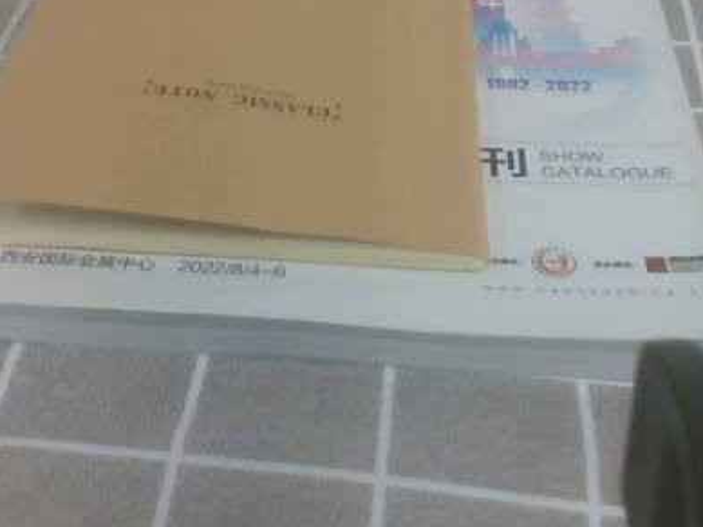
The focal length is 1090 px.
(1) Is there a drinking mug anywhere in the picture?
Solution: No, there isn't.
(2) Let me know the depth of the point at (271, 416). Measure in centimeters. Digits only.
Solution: 26.1
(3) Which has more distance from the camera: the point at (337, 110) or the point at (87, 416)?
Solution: point at (337, 110)
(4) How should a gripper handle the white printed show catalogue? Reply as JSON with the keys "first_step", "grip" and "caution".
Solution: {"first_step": "clear away whatever is resting on top", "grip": "hold it flat by an edge with light, even pressure", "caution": "avoid creasing or tearing the paper"}
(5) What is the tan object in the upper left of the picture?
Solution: It is a notebook with "Classic Note" printed on its cover.
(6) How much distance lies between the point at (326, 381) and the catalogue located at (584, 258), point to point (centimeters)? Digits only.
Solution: 7.6
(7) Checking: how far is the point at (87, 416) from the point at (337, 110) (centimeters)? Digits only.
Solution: 11.3
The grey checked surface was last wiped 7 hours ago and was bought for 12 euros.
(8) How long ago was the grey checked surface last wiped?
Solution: The grey checked surface was last wiped 7 hours ago.
